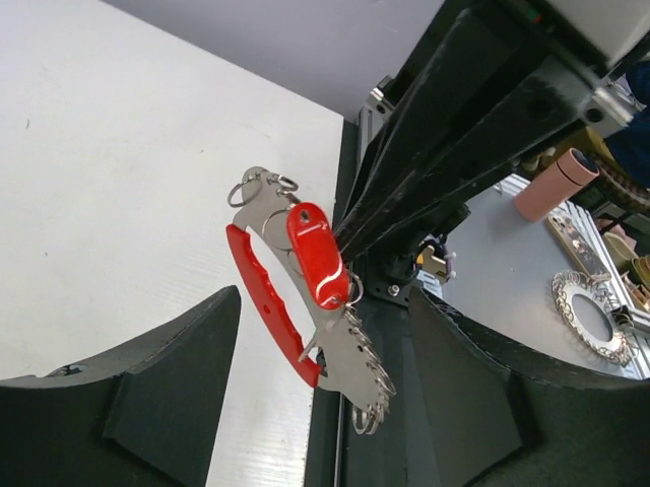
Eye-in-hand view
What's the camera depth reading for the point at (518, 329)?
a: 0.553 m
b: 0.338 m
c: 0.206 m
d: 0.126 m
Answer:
a
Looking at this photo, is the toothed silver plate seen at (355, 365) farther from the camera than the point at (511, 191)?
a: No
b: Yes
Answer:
a
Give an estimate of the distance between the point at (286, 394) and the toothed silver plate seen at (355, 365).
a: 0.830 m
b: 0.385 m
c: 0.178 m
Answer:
c
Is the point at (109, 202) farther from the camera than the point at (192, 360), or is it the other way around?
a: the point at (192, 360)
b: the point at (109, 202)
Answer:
b
